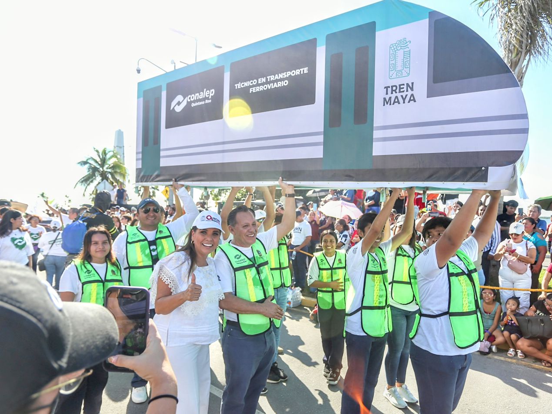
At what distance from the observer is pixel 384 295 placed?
11.1ft

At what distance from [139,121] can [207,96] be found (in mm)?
1393

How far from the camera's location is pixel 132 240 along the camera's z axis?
3.80 metres

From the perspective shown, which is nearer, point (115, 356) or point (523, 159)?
point (115, 356)

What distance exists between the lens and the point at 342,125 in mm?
3077

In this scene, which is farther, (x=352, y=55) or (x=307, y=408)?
(x=307, y=408)

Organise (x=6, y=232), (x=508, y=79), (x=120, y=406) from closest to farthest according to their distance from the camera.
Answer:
1. (x=508, y=79)
2. (x=120, y=406)
3. (x=6, y=232)

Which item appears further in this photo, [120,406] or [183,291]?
[120,406]

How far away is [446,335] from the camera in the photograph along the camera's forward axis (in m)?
2.49

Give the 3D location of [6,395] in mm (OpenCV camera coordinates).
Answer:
(-469, 328, 647)

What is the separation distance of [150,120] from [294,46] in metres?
2.30

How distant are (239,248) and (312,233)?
23.3 ft

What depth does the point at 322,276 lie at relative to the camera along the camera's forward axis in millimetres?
4809

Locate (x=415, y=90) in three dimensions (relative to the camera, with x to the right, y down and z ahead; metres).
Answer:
(1.02, -0.86, 2.71)

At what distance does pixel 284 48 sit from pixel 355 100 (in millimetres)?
960

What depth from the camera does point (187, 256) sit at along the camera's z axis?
2.80 metres

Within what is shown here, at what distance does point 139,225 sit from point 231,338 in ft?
6.18

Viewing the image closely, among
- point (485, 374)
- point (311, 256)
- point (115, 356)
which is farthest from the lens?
point (311, 256)

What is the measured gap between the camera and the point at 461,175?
8.48 feet

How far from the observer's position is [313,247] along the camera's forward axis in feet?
33.3

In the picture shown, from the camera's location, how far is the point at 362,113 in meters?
2.96

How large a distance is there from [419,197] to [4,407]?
8.37 meters

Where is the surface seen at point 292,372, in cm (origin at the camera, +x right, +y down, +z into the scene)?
(21, 203, 452)
